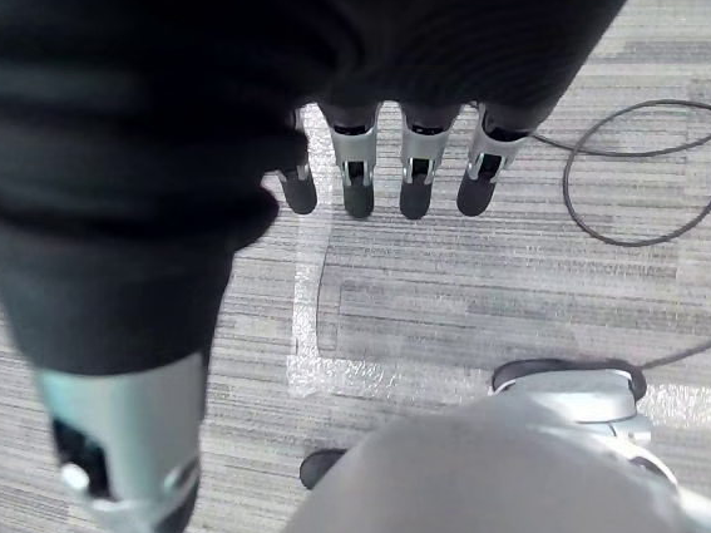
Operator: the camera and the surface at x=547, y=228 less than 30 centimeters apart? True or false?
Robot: False
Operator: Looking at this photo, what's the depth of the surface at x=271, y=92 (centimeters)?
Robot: Along the camera's viewing axis, the surface at x=271, y=92 is 5.7 centimeters out.
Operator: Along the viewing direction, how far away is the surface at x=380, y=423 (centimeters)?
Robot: From where the picture was taken, the surface at x=380, y=423 is about 56.3 centimeters away.
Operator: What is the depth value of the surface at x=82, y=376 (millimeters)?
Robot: The surface at x=82, y=376 has a depth from the camera of 57 millimeters.
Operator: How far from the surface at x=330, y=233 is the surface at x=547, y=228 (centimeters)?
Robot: The estimated distance from the surface at x=330, y=233 to the surface at x=547, y=228 is 31.0 centimeters.
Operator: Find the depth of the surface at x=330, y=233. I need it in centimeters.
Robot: The surface at x=330, y=233 has a depth from the camera of 59.1 centimeters.
